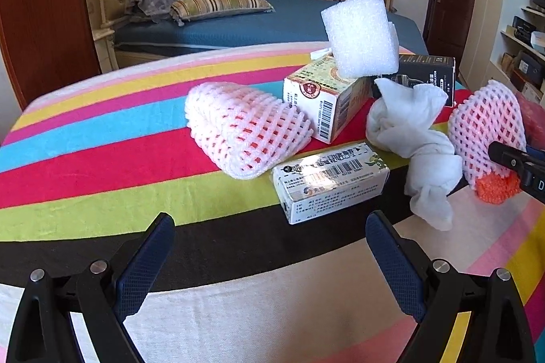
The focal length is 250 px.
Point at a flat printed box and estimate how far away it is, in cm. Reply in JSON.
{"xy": [330, 181], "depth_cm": 15.1}
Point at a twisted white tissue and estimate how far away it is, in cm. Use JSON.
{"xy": [410, 132], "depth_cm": 16.0}
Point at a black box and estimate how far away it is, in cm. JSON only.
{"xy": [426, 72], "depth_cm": 17.8}
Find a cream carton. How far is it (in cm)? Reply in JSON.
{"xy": [326, 108], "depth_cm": 19.3}
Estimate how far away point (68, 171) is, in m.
0.186
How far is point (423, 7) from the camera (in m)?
2.844
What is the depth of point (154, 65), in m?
0.362
